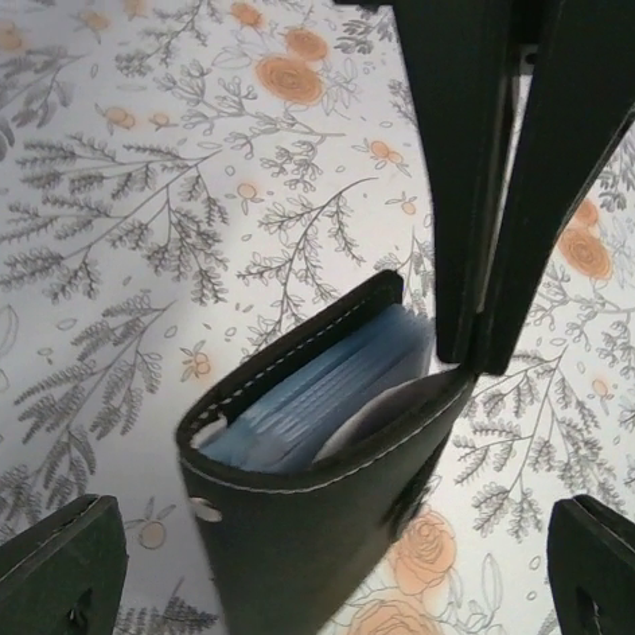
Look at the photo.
Prompt: If every pixel's y were replaced by height minus y, which side would the metal snap stud seen at 206,511 land on, right or left?
Response: left

Prompt: If you were aiming the camera, would you swing it left or right to put the metal snap stud seen at 206,511 dead centre?
Response: left

